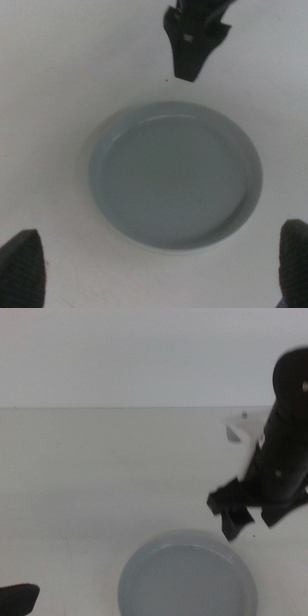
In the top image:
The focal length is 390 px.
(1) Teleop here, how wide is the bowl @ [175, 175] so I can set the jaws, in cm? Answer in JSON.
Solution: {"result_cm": 18.8}
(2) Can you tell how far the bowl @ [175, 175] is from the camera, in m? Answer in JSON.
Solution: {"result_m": 0.439}
